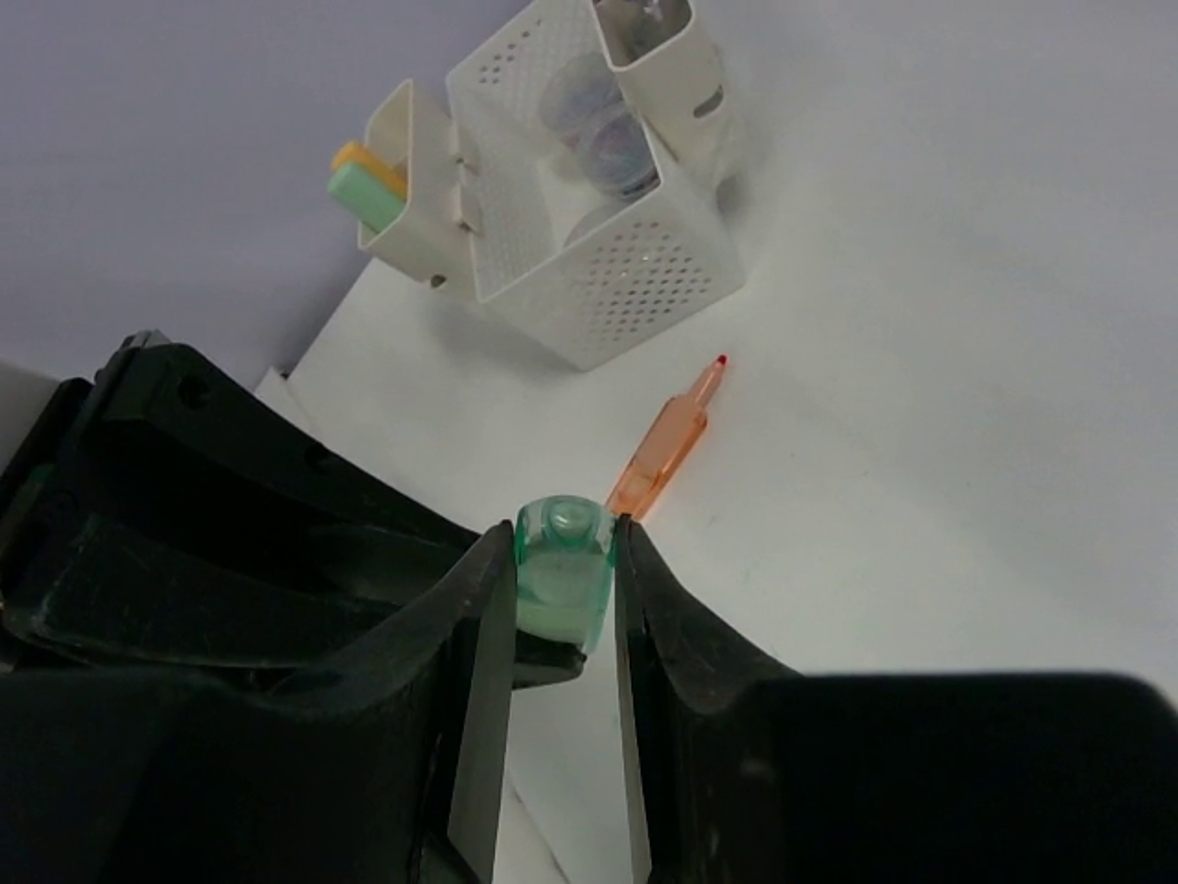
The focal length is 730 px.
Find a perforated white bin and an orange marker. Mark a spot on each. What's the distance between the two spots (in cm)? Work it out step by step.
Perforated white bin: at (595, 295), depth ≈ 40.4 cm
Orange marker: at (681, 422), depth ≈ 40.5 cm
Gap across the image ≈ 8.5 cm
Depth gap = 40.5 − 40.4 = 0.1 cm
Total distance = √(gap across the image² + depth gap²) = √(8.5² + 0.1²) = 8.5 cm
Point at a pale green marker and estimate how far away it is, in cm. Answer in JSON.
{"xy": [358, 192], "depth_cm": 39.6}
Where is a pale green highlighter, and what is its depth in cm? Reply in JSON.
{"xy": [562, 533], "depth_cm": 14.4}
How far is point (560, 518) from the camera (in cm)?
14.4
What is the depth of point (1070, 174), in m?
0.337
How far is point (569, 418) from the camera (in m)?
0.468
